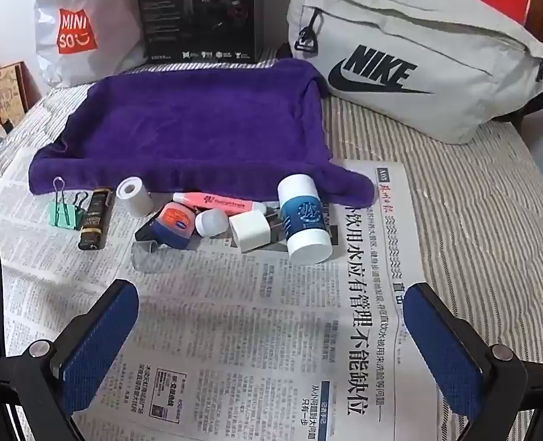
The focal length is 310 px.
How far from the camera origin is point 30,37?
0.54 meters

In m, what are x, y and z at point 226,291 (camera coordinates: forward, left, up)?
(0.248, 0.036, -0.058)

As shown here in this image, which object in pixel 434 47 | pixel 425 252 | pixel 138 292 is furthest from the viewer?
pixel 434 47

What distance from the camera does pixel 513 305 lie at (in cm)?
22.7

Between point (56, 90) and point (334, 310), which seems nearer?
point (334, 310)

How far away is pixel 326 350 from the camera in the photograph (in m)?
0.22

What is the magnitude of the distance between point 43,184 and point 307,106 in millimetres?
350

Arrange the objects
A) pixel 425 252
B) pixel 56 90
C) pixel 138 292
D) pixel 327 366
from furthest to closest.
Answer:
pixel 56 90 → pixel 425 252 → pixel 138 292 → pixel 327 366

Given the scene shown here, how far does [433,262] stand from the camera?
264 mm

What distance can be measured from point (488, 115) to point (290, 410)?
15.79 inches

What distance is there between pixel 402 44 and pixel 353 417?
0.40m

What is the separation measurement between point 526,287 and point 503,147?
24.7 centimetres

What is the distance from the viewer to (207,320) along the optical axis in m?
0.23

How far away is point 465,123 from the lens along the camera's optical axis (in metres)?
0.33

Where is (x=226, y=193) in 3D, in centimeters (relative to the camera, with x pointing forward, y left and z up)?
(30.7, 4.5, 2.6)

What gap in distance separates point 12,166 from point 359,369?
504 millimetres

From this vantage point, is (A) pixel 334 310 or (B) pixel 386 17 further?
(B) pixel 386 17

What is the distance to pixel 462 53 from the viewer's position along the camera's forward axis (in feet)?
0.93

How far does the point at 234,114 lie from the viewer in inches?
15.42

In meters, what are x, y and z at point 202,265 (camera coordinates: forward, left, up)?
(0.266, 0.060, -0.040)

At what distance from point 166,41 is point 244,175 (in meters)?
0.37

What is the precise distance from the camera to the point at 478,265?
10.15 inches

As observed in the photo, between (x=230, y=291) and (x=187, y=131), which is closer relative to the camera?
(x=230, y=291)
